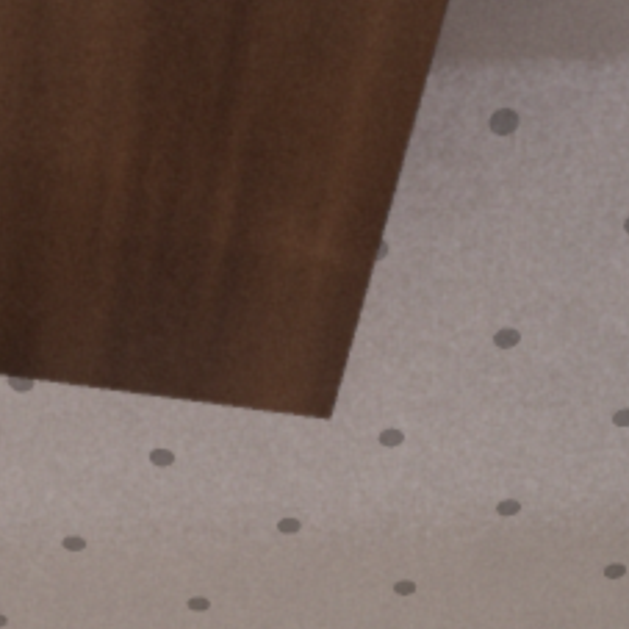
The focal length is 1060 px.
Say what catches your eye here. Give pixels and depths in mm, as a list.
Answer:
- block (203,20): 99 mm

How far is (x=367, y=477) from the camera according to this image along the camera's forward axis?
0.662 ft

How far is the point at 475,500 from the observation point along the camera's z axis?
20.6 centimetres

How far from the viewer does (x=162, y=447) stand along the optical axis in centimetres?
19.6

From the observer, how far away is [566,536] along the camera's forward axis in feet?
0.698
